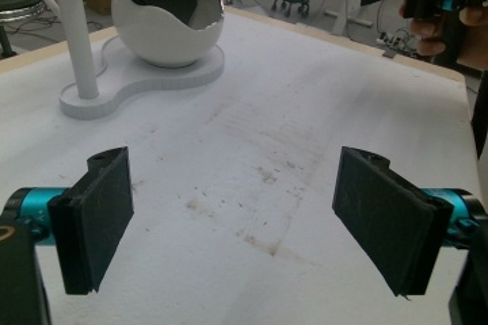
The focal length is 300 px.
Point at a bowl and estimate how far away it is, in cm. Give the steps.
Position in the image: (167, 35)
Opposite edges: (118, 33), (220, 33)
Size in the image = 220 - 118 = 102 px
Physical size ≈ 11.9 cm
Depth = focal length * physical size / size in the image = 300 * 11.9 / 102 = 35.0 cm
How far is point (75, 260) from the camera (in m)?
0.070
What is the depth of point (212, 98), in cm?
35.4
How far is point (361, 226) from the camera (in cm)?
8.8
